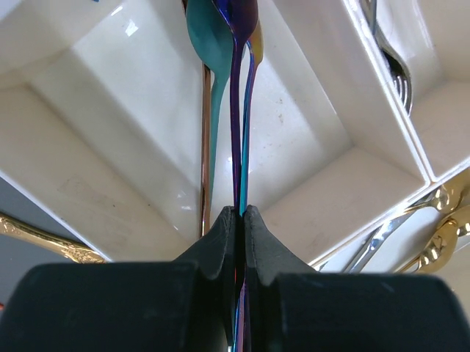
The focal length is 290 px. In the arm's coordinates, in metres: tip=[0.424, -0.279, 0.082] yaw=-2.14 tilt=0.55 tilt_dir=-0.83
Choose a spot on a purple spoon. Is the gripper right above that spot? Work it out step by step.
Purple spoon: pixel (239, 14)
Where the gripper would land: (229, 179)
Gap right in the image ≈ 0.000 m
Gap up in the image ≈ 0.093 m
Image right, in the arm's axes = (cos(yaw), sin(yaw)) = (cos(-2.14), sin(-2.14)) = (-0.539, -0.842)
Image up, in the arm's axes = (-sin(yaw), cos(yaw)) = (0.842, -0.539)
Move = gap right × image right + gap up × image up = 0.000 × (-0.539, -0.842) + 0.093 × (0.842, -0.539) = (0.078, -0.050) m
New position = tip + move = (0.424, -0.279) + (0.078, -0.050) = (0.502, -0.329) m
Distance to move = √(0.078² + (-0.050)²) = 0.093 m
Lined up (within 0.02 m)? 0.093 ≥ 0.02, so no
